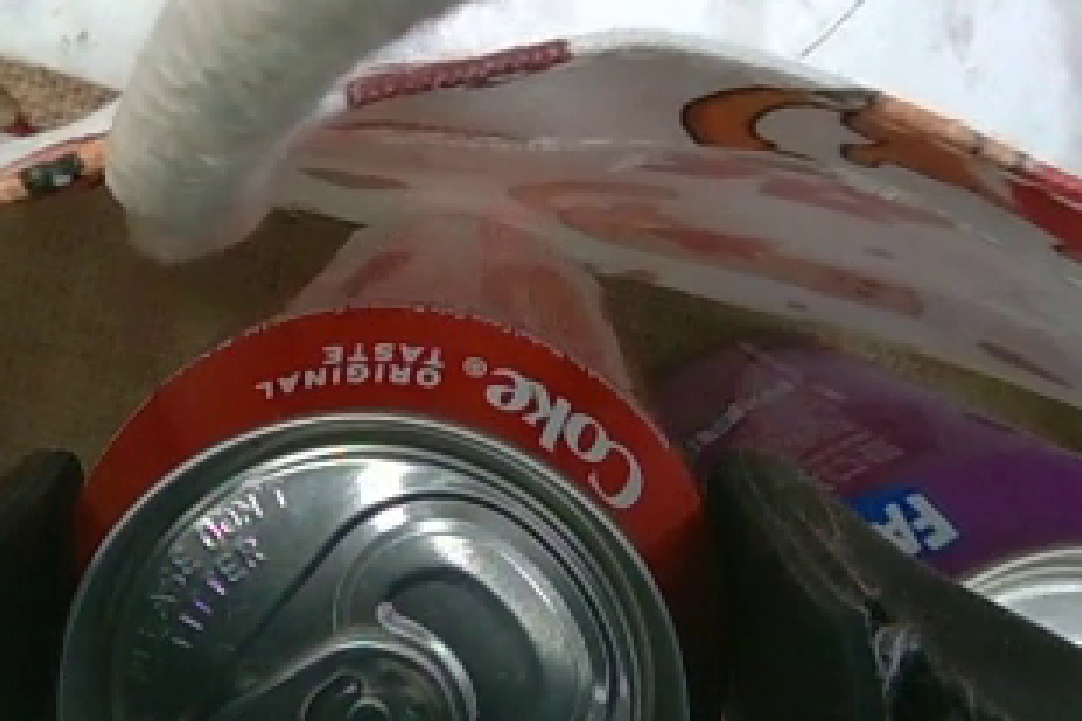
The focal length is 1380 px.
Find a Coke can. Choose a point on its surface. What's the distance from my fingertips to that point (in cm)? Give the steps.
Where the fingertips would meet: at (402, 477), depth ≈ 14.9 cm
Coke can: at (393, 642), depth ≈ 11.1 cm
Forward = object depth - fingertip depth = 11.1 - 14.9 = -3.8 cm
Right of the fingertips ≈ 0.1 cm
Down from the fingertips ≈ 0.9 cm
Distance = sqrt(forward^2 + right^2 + down^2) = sqrt((-3.8)^2 + 0.1^2 + 0.9^2) = 3.9 cm
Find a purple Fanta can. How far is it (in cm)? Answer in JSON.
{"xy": [1024, 519], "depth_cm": 15.0}
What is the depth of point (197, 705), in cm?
11.3
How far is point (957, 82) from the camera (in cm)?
25.4
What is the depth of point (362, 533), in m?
0.112
